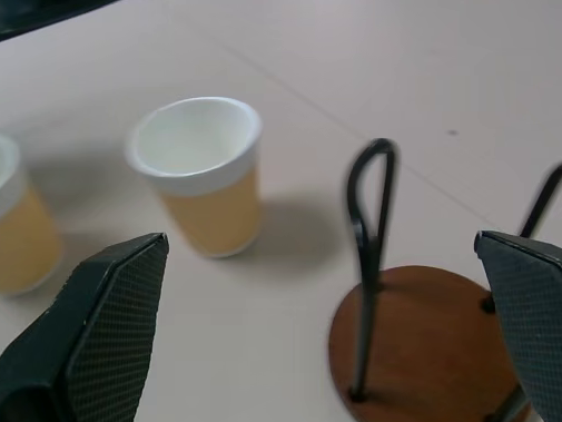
> Let me know the depth of the spot at 2,151.
A) 11 cm
B) 7 cm
C) 17 cm
D) 26 cm
D)
> What depth would a depth sensor at the camera report for the spot at 72,138?
A) 62 cm
B) 40 cm
B)
> How far does the spot at 296,259 lie from the point of view of this shot?
A) 29 cm
B) 15 cm
A)
> Give me the depth of the spot at 191,222.
A) 27 cm
B) 12 cm
A)
> distance the spot at 337,408 and the spot at 2,151
A) 11 cm
B) 24 cm
B)
> Measure the straight-line distance from the spot at 131,249 to the spot at 197,259.
A) 9 cm
B) 6 cm
C) 21 cm
D) 14 cm
C)
